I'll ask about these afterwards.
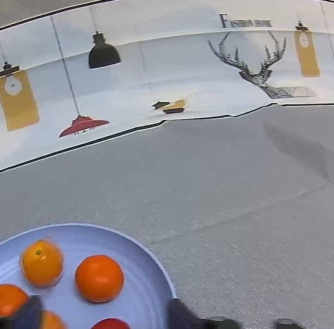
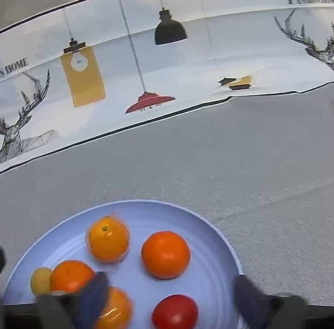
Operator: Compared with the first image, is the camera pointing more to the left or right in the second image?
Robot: left
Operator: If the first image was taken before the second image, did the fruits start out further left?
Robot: yes
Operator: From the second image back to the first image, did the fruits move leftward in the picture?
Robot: yes
